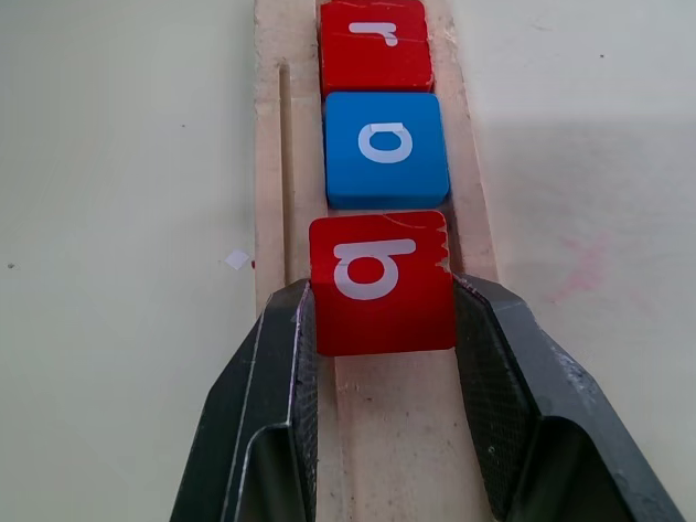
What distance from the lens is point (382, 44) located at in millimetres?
121

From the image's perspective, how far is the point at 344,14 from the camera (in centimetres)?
12.3

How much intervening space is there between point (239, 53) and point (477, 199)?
0.082 metres

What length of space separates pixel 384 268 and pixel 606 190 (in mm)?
71

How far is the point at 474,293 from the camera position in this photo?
85mm

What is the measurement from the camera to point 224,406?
61 millimetres

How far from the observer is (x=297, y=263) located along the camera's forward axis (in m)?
0.108

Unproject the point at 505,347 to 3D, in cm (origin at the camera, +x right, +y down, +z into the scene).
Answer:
(2.5, 1.3, 6.8)

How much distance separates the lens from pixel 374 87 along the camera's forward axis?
4.62 inches

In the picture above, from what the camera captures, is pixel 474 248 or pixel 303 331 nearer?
pixel 303 331

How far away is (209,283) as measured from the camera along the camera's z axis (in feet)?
0.360

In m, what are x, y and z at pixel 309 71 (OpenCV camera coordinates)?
(-0.011, -0.055, 0.125)

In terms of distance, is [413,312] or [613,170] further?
[613,170]

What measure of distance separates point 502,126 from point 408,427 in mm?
86

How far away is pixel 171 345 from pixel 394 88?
89 mm

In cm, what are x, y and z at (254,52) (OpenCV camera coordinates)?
(-2.8, -6.3, 13.0)

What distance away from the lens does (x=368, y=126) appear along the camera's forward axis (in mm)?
113

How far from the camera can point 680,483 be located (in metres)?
0.098

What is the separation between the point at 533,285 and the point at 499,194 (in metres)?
0.026

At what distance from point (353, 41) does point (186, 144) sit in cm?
5.5
